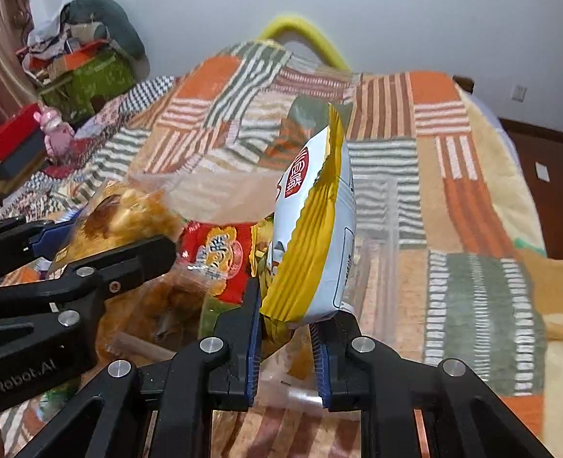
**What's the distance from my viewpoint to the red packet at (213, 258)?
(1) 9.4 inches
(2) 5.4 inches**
1

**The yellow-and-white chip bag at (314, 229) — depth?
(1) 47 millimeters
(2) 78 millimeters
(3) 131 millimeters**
2

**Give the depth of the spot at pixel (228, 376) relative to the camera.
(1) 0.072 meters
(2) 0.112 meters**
1

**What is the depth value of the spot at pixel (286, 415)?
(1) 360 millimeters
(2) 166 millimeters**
2

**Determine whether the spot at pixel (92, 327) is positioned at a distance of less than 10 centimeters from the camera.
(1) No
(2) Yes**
2

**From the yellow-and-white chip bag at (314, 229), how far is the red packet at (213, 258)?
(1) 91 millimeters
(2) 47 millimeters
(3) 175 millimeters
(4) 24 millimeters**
3

